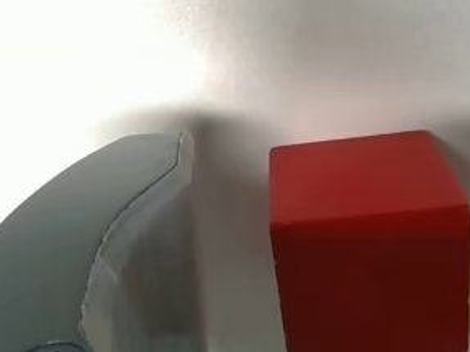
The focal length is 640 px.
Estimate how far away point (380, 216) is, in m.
0.122
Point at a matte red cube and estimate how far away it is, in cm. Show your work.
Pixel: (370, 212)
Edges: (273, 254), (469, 244)
Size in the image = √((469 − 273)² + (254 − 244)²) = 196 px
True size ≈ 3.7 cm
Depth = focal length × true size ÷ size in the image = 640 × 3.7 ÷ 196 = 12.1 cm
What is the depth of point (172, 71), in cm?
16.1
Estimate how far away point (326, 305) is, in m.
0.131
